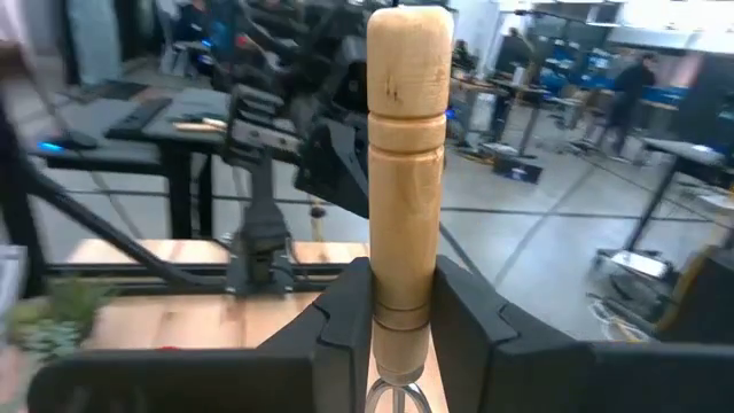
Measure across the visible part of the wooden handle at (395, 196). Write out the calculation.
Real span ~ 1.6 cm
Endpoints: (369, 196), (439, 196)
Span in the image = 439 - 369 = 70 px
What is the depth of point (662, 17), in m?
4.66
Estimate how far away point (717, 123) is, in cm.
226.4
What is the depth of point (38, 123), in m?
3.44
